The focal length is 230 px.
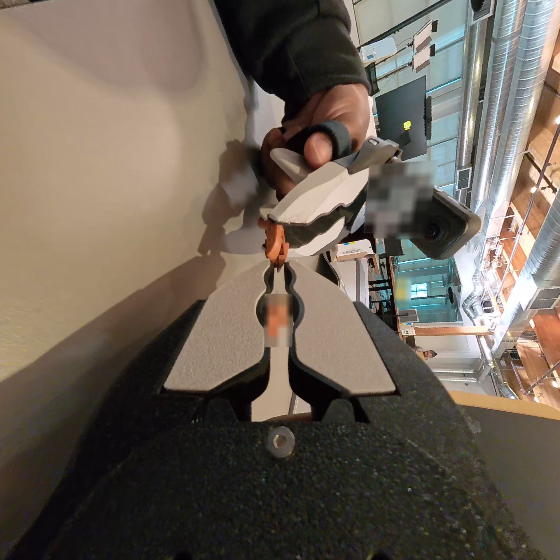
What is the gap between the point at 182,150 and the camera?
0.150 meters

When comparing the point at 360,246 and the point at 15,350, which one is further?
the point at 360,246

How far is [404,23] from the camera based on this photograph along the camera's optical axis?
7.578 ft

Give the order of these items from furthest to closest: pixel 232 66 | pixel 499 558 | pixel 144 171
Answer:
pixel 232 66 > pixel 144 171 > pixel 499 558

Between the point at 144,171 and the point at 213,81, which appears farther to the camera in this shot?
the point at 213,81

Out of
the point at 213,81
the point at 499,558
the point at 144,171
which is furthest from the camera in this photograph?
the point at 213,81

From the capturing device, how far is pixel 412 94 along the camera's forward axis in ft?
15.173

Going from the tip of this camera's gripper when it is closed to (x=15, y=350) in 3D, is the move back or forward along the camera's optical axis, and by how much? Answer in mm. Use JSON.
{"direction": "back", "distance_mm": 68}

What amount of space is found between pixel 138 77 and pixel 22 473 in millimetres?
181

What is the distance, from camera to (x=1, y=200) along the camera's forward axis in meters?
0.078

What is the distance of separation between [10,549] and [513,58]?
238.42 inches

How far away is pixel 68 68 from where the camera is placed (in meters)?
0.100

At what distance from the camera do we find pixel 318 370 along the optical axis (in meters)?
0.069

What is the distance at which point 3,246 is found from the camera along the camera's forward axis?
77mm

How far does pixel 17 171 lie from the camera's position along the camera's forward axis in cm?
8.2

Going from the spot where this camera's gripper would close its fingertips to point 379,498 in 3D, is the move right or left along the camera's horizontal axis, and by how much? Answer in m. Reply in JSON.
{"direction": "right", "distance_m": 0.018}

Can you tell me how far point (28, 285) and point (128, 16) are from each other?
15.4cm

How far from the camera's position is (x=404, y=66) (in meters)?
4.348

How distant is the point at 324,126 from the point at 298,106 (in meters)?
0.084

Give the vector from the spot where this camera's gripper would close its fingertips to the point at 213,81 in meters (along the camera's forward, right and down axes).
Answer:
(0.045, -0.053, -0.150)

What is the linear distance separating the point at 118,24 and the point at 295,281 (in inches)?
6.42

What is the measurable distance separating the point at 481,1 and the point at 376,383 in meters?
3.730

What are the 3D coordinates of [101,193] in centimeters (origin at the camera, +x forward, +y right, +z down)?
(10.5, -8.0, -3.9)

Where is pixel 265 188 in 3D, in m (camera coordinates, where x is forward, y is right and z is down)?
(0.244, -0.015, -0.095)

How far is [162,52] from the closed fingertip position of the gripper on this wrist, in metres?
0.151

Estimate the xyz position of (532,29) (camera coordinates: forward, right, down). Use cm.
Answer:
(303.2, 326.1, -322.7)

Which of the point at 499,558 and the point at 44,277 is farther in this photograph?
the point at 44,277
